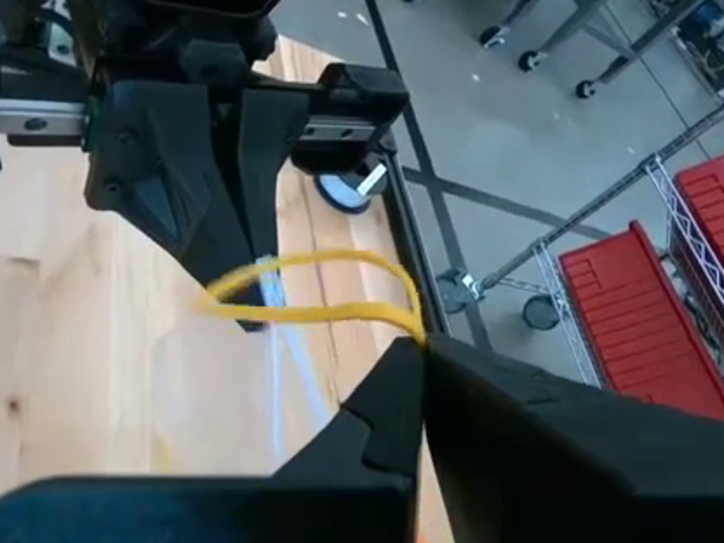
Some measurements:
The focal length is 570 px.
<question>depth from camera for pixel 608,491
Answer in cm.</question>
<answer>4.4 centimeters</answer>
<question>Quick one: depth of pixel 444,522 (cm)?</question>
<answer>43.6 centimeters</answer>
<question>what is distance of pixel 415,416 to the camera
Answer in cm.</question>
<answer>7.1 centimeters</answer>
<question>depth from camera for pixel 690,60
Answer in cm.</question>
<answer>489.9 centimeters</answer>
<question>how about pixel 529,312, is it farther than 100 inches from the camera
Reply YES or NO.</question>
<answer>NO</answer>
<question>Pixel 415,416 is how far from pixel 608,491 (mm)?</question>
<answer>30 millimeters</answer>
